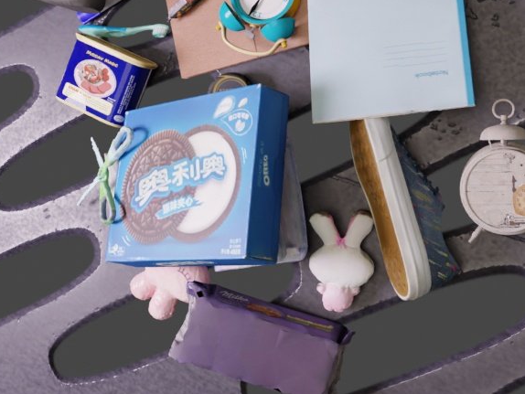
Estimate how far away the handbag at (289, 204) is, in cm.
102.2
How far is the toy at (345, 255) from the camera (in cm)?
98.8
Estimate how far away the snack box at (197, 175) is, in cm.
98.5
